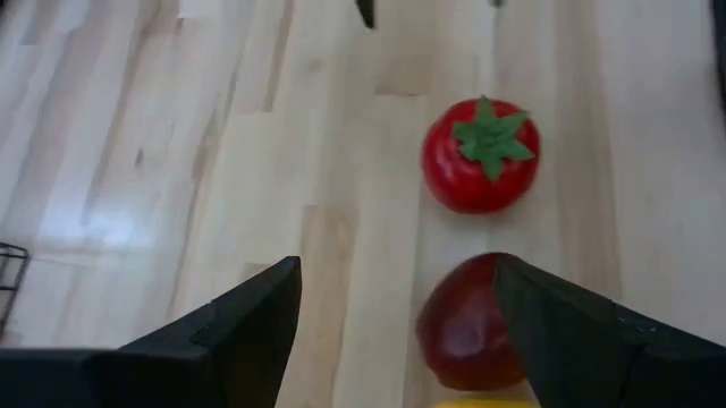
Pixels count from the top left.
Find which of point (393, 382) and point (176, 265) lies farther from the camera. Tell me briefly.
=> Point (176, 265) is more distant.
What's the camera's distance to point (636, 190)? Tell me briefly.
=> Looks like 23.0 cm.
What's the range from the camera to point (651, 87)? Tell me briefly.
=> That's 24.5 cm.
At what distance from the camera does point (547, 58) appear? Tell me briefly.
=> 26.8 cm, roughly.
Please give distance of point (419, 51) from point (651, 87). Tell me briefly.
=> Around 16.4 cm, point to point.
